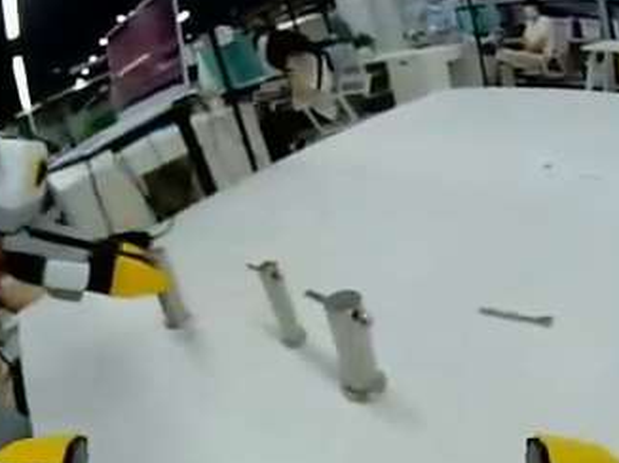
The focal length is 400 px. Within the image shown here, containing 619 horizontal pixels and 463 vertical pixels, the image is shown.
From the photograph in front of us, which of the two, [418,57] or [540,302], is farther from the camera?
[418,57]

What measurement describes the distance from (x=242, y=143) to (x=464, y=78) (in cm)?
254.4

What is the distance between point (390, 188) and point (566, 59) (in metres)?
4.430

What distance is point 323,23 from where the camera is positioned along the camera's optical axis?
522.0cm

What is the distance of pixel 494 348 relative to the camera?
8.68 inches

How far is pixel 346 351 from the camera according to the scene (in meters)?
0.205

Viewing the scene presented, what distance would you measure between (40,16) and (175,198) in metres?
3.072

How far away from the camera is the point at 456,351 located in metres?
0.228

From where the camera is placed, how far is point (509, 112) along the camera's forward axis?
0.715m

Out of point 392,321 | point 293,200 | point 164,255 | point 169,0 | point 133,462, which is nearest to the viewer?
point 133,462

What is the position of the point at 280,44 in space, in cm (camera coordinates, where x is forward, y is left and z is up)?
(224.8, 16.8, 113.5)

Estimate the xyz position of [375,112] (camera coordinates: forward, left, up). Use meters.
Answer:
(3.742, -0.633, 1.150)

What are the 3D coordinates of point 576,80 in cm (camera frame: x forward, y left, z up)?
(348.5, -291.6, 171.3)

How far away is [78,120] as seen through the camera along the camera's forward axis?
175.11 inches

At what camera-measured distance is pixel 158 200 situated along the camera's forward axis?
242.7cm

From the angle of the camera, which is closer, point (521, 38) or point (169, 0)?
point (169, 0)

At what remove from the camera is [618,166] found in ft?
1.283

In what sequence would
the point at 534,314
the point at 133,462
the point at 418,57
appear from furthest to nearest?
the point at 418,57 → the point at 534,314 → the point at 133,462

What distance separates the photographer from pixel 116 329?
362mm

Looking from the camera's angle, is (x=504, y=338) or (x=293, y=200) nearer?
(x=504, y=338)

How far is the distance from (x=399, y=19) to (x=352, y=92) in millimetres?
2637

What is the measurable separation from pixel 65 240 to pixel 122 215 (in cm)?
152.8

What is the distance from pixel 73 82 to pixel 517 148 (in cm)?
541.7
